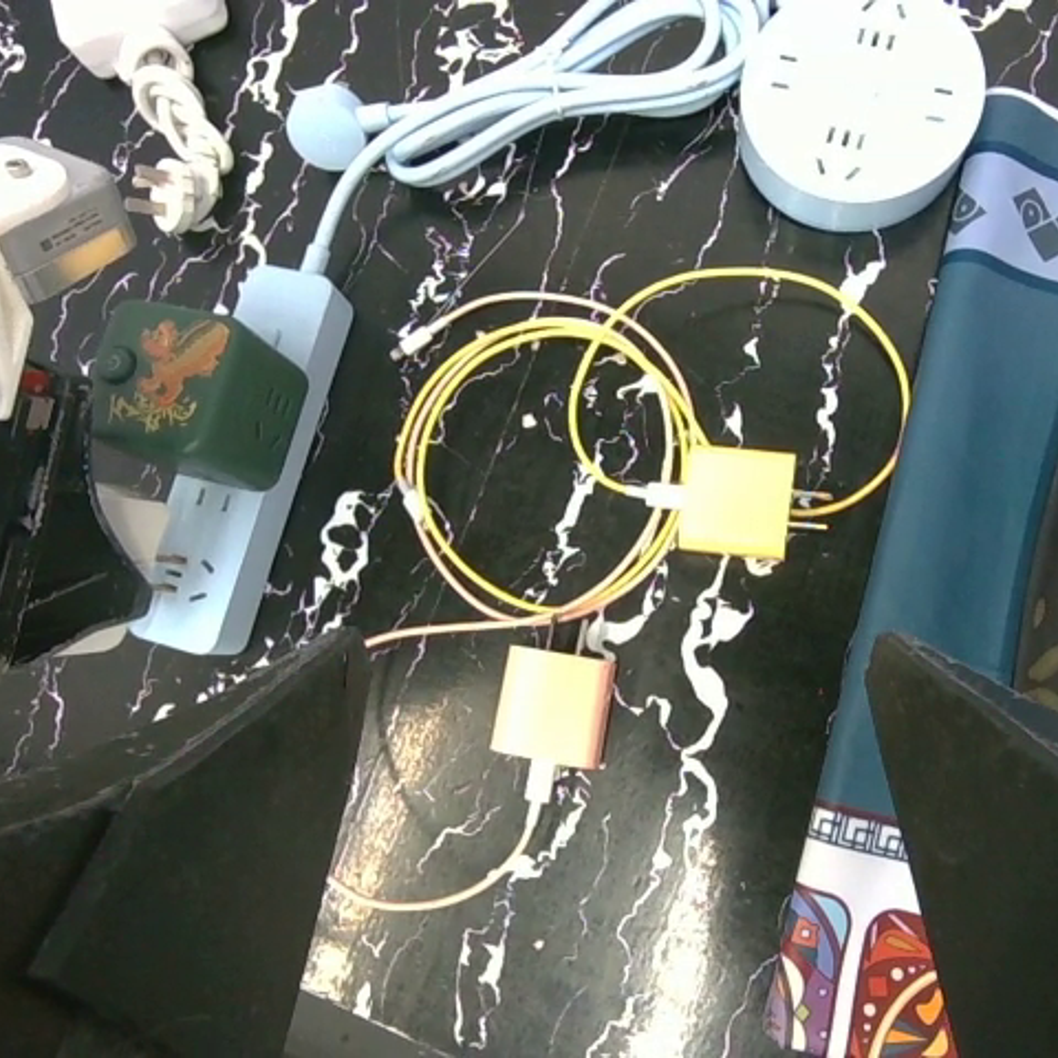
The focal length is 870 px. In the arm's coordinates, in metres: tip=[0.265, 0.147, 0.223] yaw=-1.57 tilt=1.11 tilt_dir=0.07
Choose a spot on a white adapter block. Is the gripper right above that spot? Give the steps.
White adapter block: at (223, 534)
Where the gripper would land: (702, 705)
Offset right in the picture ≈ -0.199 m
Offset up in the picture ≈ 0.074 m
Picture right, in the arm's axes = (cos(yaw), sin(yaw)) = (cos(-1.57), sin(-1.57)) = (0.001, -1.000)
Picture up, in the arm's axes = (-sin(yaw), cos(yaw)) = (1.000, 0.001)
Move = offset right · picture right + offset up · picture up = -0.199 · (0.001, -1.000) + 0.074 · (1.000, 0.001) = (0.074, 0.199) m
Target = tip + move = (0.265, 0.147) + (0.074, 0.199) = (0.339, 0.346) m
Length of the move = √(0.074² + 0.199²) = 0.212 m
Lined up (within 0.02 m)? 0.212 ≥ 0.02, so no
